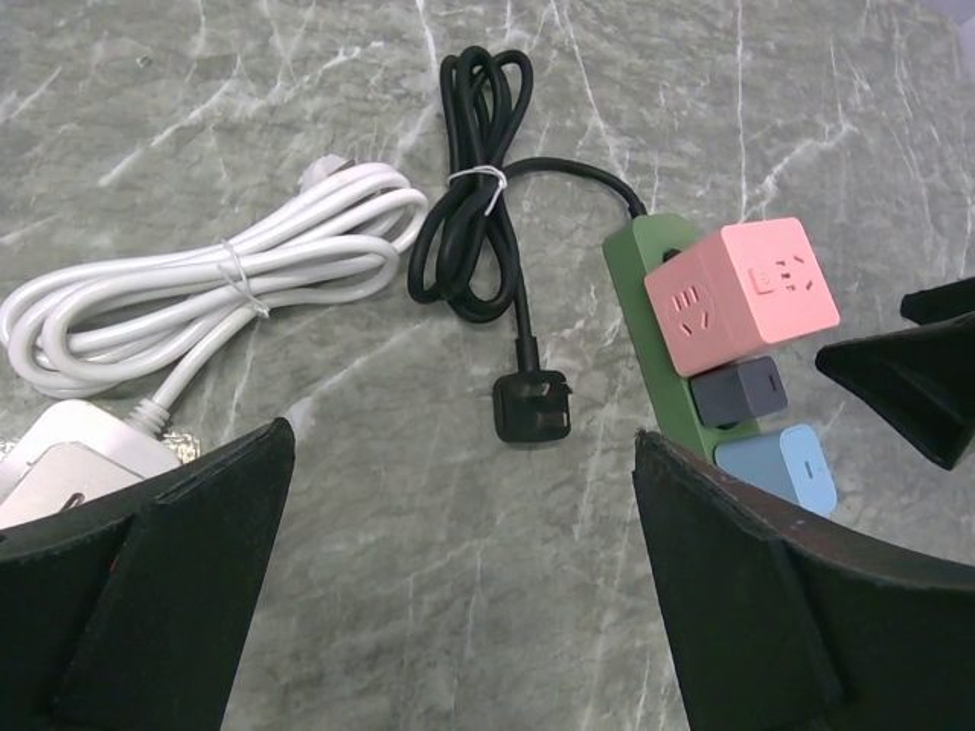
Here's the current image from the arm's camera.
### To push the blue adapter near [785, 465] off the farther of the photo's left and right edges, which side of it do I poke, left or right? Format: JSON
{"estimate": "right"}

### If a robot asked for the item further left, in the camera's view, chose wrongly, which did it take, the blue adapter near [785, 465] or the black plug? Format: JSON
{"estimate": "the blue adapter"}

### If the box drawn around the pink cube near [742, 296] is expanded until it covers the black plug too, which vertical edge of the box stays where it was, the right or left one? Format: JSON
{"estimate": "right"}

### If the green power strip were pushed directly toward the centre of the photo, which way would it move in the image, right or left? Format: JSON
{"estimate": "left"}

